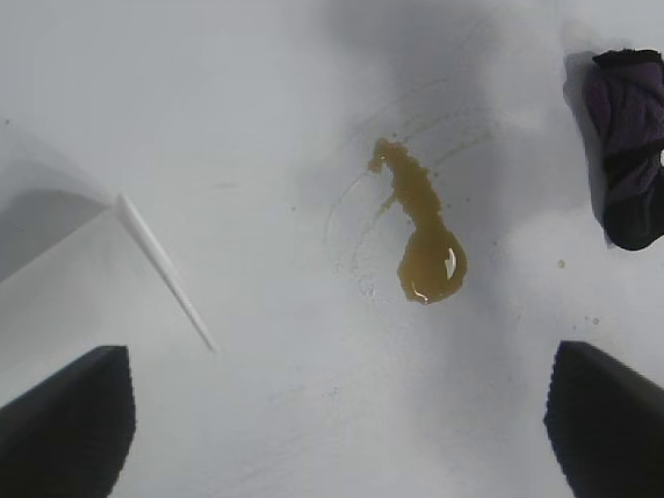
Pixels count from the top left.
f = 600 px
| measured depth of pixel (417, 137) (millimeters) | 295 |
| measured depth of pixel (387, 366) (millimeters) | 299 |
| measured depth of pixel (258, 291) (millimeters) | 272 |
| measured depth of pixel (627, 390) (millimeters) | 97 |
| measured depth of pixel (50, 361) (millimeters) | 241 |
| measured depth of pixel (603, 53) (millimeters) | 316 |
